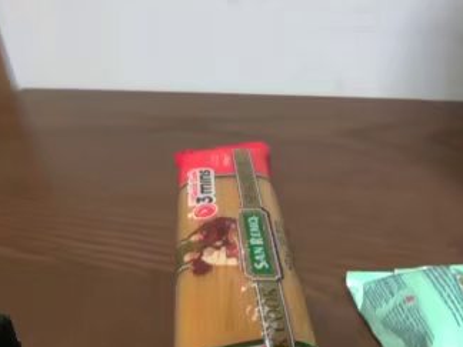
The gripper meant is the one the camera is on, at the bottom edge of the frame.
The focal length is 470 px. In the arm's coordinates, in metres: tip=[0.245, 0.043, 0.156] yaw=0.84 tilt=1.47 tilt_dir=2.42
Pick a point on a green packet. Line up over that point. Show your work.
Green packet: at (415, 300)
Where the gripper would land: below the image
Offset right in the image ≈ 0.090 m
Offset up in the image ≈ 0.122 m
Image right, in the arm's axes = (cos(yaw), sin(yaw)) = (cos(0.84), sin(0.84)) = (0.667, 0.745)
Image up, in the arm's axes = (-sin(yaw), cos(yaw)) = (-0.745, 0.667)
Move = offset right × image right + offset up × image up = 0.090 × (0.667, 0.745) + 0.122 × (-0.745, 0.667) = (-0.031, 0.148) m
Goal = tip + move = (0.245, 0.043) + (-0.031, 0.148) = (0.214, 0.191) m
Distance to move = √((-0.031)² + 0.148²) = 0.151 m
Lined up before the move (within 0.02 m)? 0.151 ≥ 0.02, so no
